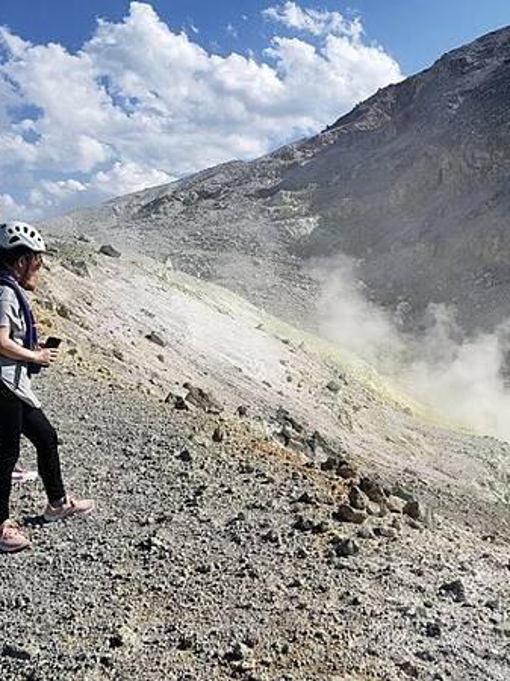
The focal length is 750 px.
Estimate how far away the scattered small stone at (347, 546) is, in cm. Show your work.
Edges: (333, 547), (359, 547)
Actual span ≈ 23.9 cm
Apparent span = 359 − 333 = 26 px
Depth = focal length × actual span / apparent span = 750 × 23.9 / 26 = 689.4 cm
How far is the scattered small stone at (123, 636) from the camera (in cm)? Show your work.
Edges: (109, 638), (137, 638)
Actual span ≈ 19.3 cm
Apparent span = 137 − 109 = 28 px
Depth = focal length × actual span / apparent span = 750 × 19.3 / 28 = 517.0 cm
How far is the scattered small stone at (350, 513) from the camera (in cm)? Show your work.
Edges: (337, 508), (365, 520)
Actual span ≈ 30.7 cm
Apparent span = √((365 − 337)² + (520 − 508)²) = 30 px
Depth = focal length × actual span / apparent span = 750 × 30.7 / 30 = 767.5 cm
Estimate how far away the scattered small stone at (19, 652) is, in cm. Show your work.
Edges: (1, 649), (34, 654)
Actual span ≈ 21.8 cm
Apparent span = √((34 − 1)² + (654 − 649)²) = 33 px
Depth = focal length × actual span / apparent span = 750 × 21.8 / 33 = 495.5 cm
